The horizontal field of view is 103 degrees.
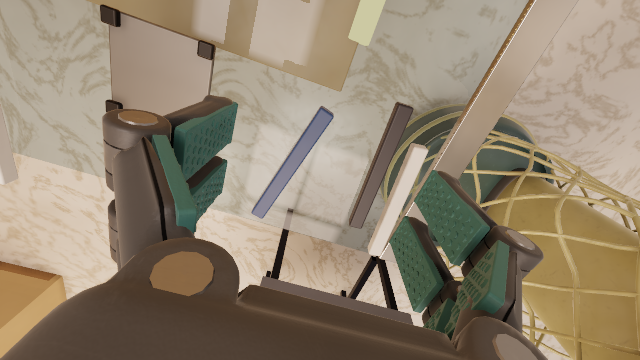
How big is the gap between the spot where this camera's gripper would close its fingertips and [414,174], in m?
0.138

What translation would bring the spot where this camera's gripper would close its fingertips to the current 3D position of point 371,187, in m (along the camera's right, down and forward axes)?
(0.048, 0.004, 0.115)

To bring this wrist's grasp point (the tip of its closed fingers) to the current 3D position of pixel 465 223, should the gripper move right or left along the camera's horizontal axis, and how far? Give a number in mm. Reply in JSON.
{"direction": "right", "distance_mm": 54}

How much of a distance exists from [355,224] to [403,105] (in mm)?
124

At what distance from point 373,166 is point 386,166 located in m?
0.012

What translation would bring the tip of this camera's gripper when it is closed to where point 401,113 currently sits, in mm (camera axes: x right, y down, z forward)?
(66, -58, 82)

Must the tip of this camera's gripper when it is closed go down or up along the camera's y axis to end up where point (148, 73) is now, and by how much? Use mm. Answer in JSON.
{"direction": "up", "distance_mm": 90}

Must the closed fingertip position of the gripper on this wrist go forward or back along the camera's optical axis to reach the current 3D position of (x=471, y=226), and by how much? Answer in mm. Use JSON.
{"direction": "back", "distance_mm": 36}

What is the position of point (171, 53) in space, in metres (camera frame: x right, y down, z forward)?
(-0.116, -0.099, 0.200)

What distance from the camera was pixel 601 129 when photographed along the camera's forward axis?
1007 mm

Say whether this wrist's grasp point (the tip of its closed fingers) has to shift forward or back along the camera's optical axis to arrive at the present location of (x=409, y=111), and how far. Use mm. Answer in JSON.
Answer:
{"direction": "forward", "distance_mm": 81}

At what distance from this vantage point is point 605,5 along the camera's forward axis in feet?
2.705

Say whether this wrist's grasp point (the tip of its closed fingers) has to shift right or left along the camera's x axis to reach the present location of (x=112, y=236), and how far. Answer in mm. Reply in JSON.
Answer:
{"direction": "left", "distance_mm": 68}

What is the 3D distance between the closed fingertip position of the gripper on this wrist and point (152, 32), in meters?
0.184

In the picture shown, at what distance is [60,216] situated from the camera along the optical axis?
4.233 ft

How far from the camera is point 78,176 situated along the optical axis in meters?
1.180

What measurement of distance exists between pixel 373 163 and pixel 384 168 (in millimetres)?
11

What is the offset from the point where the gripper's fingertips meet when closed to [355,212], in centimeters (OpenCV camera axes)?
(3.4, 3.0, 12.9)

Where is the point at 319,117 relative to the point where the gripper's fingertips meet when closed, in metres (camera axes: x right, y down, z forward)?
(-0.002, -0.056, 0.086)

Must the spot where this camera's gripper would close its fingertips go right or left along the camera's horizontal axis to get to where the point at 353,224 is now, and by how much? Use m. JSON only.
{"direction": "right", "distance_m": 0.033}
